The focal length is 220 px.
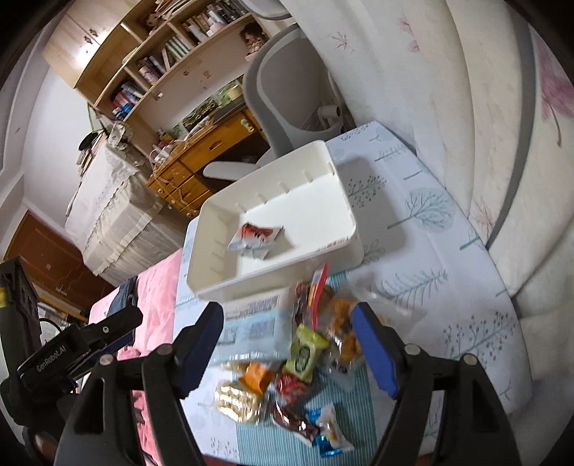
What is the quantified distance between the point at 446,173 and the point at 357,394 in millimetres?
341

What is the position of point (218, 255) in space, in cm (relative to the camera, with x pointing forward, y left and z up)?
(48.0, 15.9, -2.0)

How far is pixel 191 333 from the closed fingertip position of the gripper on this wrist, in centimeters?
6.3

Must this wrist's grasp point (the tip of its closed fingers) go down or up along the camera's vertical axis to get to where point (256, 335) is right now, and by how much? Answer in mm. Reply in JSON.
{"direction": "down", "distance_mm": 88}

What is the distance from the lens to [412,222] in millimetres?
317

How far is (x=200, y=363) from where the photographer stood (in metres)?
0.079

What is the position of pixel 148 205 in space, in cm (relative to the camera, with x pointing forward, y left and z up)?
(130.7, 99.8, 29.0)

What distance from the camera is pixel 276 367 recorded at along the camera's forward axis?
11.16 inches

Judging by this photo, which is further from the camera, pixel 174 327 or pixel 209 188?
pixel 209 188

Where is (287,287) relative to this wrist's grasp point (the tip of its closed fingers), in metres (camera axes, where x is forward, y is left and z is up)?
(0.211, 0.003, -0.029)

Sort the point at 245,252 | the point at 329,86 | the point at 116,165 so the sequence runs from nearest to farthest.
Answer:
1. the point at 245,252
2. the point at 329,86
3. the point at 116,165

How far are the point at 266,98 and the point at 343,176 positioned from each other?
251 millimetres

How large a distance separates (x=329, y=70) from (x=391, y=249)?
43.0 centimetres

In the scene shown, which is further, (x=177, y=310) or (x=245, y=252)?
(x=177, y=310)

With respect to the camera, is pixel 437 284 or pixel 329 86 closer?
pixel 437 284

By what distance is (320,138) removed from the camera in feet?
2.004

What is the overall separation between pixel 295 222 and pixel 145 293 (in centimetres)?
87.0

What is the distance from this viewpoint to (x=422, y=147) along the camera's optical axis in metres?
0.298

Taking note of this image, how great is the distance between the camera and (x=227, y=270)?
47.2cm

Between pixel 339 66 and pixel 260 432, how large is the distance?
2.396 ft

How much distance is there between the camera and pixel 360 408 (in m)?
0.224

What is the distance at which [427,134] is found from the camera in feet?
0.804

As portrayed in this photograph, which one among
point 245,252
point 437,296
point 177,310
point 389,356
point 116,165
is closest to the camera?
point 389,356

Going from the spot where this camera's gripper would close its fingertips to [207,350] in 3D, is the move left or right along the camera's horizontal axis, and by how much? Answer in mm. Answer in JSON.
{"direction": "left", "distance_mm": 39}

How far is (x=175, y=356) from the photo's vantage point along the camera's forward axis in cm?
7.0

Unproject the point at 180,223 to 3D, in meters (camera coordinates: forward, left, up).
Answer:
(1.536, 0.830, 0.176)

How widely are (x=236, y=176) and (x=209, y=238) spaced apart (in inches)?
9.59
